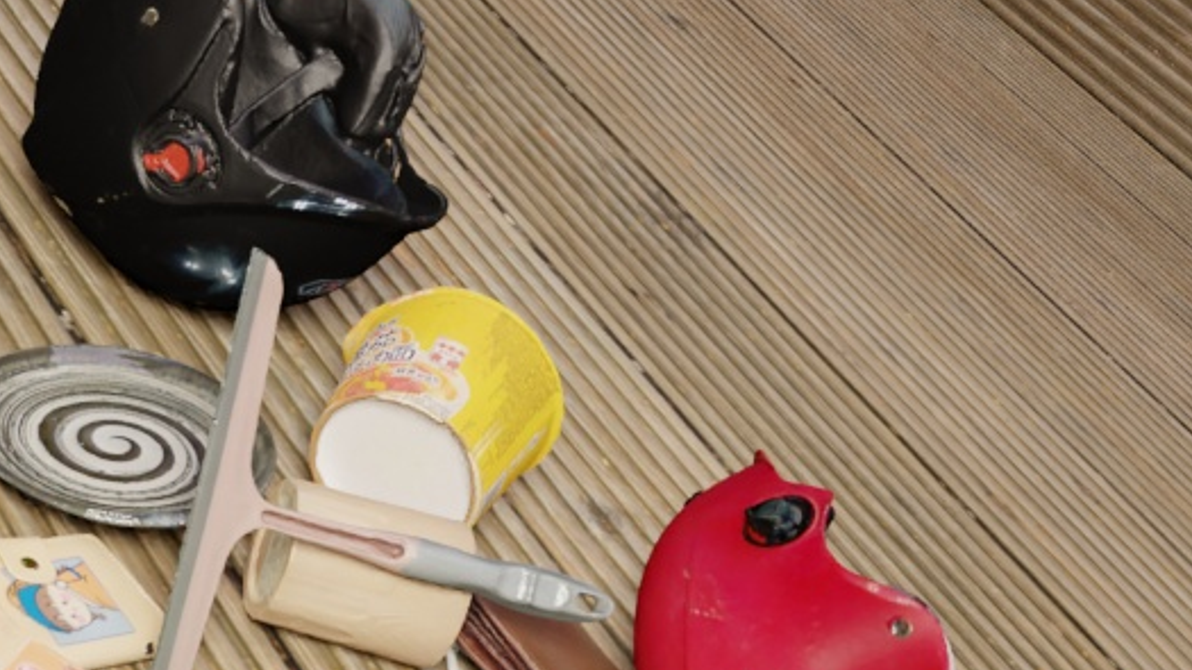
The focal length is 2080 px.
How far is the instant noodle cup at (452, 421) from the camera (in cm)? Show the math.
Opposite edges: (341, 373), (561, 433)
Real size ≈ 13.5 cm
Size in pixels = √((561 - 341)² + (433 - 373)²) = 228 px
Depth = focal length · real size / size in pixels = 2080 · 13.5 / 228 = 123.2 cm
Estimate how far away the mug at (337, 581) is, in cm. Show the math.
Opposite edges: (245, 543), (469, 606)
Real size ≈ 12.8 cm
Size in pixels = √((469 - 245)² + (606 - 543)²) = 233 px
Depth = focal length · real size / size in pixels = 2080 · 12.8 / 233 = 114.3 cm
